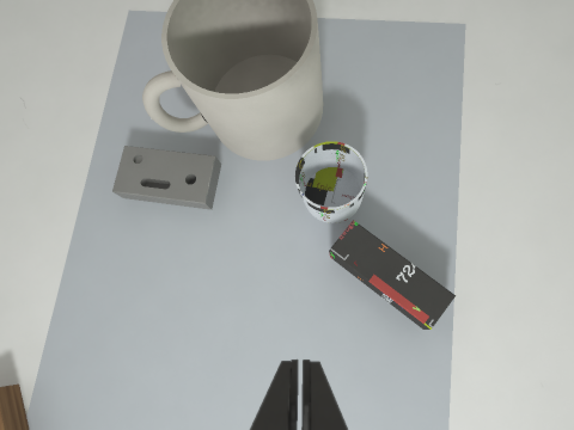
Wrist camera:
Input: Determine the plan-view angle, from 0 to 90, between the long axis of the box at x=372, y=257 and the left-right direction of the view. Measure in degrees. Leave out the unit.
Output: 39
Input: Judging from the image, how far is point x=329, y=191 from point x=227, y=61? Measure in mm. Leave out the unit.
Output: 126
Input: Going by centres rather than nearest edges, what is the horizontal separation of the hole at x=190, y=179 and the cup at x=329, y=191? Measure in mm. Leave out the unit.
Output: 100
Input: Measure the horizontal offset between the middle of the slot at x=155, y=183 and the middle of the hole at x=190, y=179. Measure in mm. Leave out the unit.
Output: 26
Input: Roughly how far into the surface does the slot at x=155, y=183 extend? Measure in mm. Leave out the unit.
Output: 8
